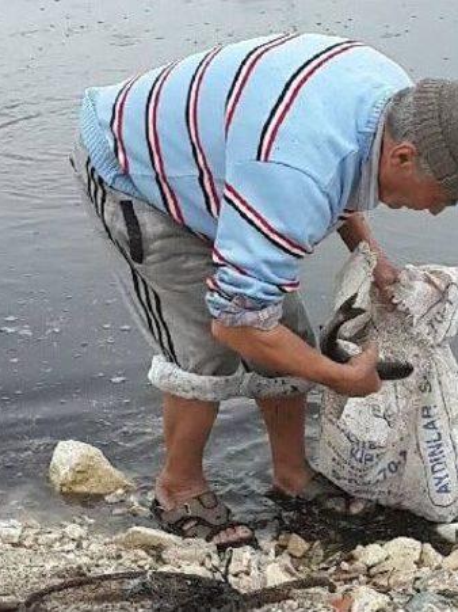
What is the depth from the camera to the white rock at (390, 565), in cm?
309.0
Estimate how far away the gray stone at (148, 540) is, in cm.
316.4
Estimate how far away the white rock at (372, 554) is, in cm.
313.9
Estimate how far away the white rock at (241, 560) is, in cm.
311.5
